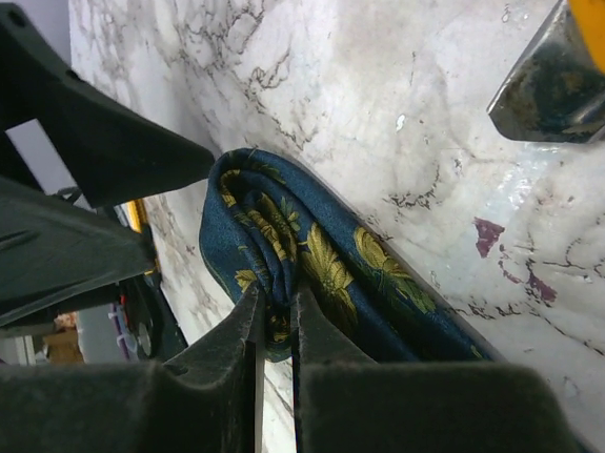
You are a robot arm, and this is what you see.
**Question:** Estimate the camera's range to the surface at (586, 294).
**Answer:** 3.3 inches.

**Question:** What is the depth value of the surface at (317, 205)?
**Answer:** 5.5 inches.

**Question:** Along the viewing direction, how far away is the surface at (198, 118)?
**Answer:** 8.7 inches.

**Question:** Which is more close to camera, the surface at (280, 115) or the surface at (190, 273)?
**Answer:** The surface at (280, 115).

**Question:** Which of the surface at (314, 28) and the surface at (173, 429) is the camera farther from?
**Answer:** The surface at (314, 28).

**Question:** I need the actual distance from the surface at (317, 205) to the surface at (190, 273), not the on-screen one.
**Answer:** 6.1 inches.

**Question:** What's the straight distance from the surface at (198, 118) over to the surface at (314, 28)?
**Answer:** 4.0 inches.

